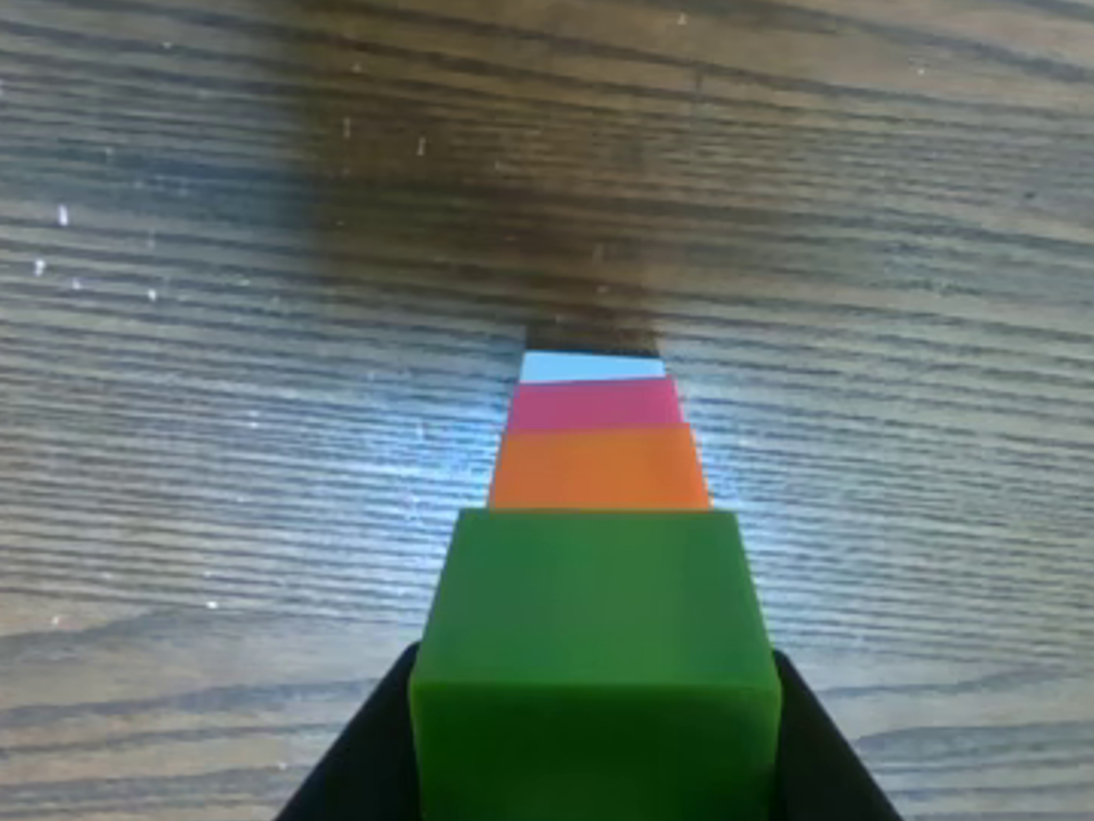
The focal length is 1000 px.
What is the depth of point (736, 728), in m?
0.074
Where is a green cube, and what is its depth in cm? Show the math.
Position in the image: (597, 688)
Opposite edges: (414, 722), (776, 722)
Size in the image = 776 - 414 = 362 px
Actual size ~ 2.7 cm
Depth = focal length * actual size / size in the image = 1000 * 2.7 / 362 = 7.5 cm
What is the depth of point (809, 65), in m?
0.168
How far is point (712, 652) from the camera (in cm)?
7.6
